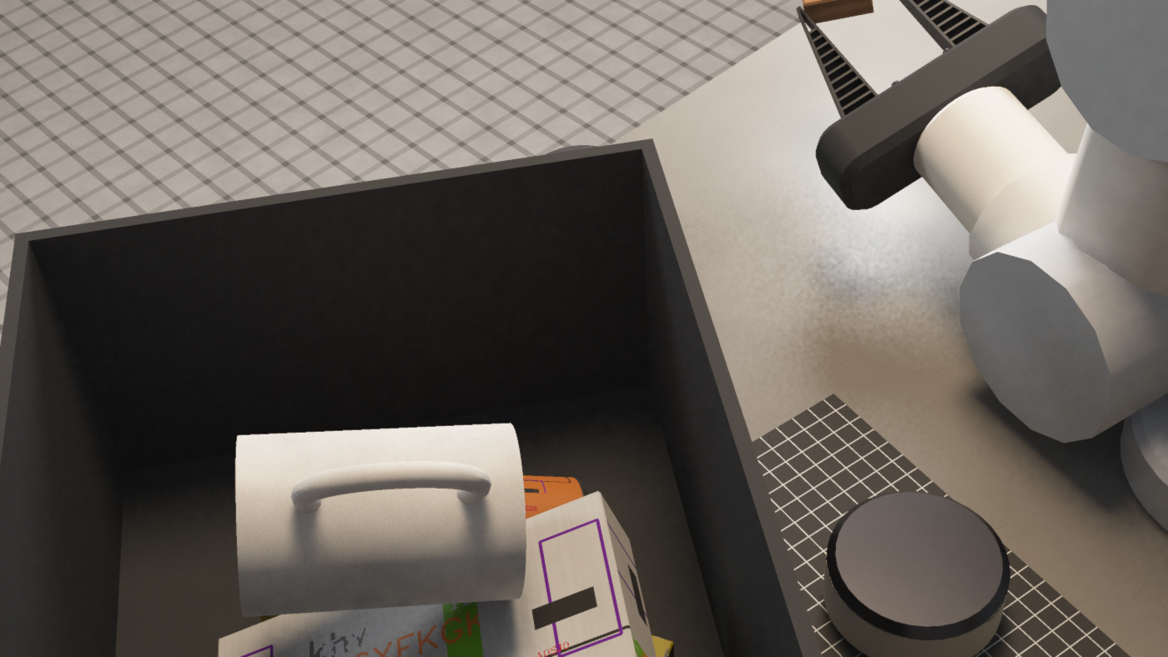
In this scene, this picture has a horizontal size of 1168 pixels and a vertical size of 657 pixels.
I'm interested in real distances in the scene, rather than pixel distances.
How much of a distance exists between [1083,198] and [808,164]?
10.43 inches

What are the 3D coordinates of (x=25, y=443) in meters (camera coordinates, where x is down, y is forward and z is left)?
(0.049, 0.649, 0.236)

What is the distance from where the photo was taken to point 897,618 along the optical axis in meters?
0.697

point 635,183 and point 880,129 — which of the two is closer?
point 635,183

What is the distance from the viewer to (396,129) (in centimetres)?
241.3

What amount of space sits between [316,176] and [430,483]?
183.0 cm

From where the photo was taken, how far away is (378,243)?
742 mm

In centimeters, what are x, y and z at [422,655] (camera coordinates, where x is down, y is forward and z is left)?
(13.9, 65.1, 6.8)

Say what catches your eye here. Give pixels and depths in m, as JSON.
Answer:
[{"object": "mug", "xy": [379, 531], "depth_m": 0.596}]

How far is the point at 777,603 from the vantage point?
0.561 meters

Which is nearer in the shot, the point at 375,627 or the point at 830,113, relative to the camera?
the point at 375,627

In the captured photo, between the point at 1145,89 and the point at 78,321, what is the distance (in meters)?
0.505

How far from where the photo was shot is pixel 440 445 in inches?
24.28

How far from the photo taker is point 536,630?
637 mm

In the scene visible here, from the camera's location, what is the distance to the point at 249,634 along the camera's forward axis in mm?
698

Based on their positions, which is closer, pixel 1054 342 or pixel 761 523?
pixel 761 523

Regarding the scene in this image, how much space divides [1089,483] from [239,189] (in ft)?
5.748

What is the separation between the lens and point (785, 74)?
1.046 metres
